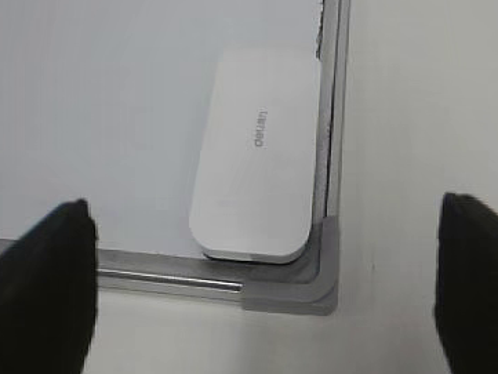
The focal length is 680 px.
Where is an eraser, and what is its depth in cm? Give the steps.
Position in the image: (255, 153)
Edge pixels: (201, 149), (316, 158)
Apparent span = sqrt((316 - 201)^2 + (158 - 149)^2) = 115 px
Actual span ≈ 6.1 cm
Depth = focal length * actual span / apparent span = 680 * 6.1 / 115 = 36.1 cm
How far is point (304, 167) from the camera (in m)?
0.347
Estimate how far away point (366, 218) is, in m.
0.361
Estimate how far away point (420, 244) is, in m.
0.351
